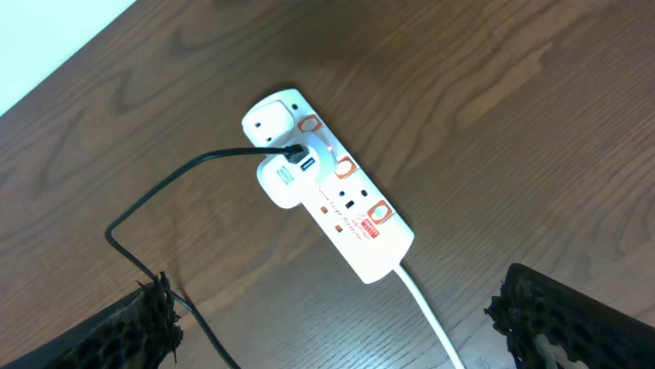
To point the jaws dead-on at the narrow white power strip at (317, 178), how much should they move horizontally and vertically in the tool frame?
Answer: left 0.007 m; down 0.047 m
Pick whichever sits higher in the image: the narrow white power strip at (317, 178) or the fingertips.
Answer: the narrow white power strip at (317, 178)
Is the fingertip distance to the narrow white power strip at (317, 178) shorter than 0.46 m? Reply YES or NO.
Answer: YES
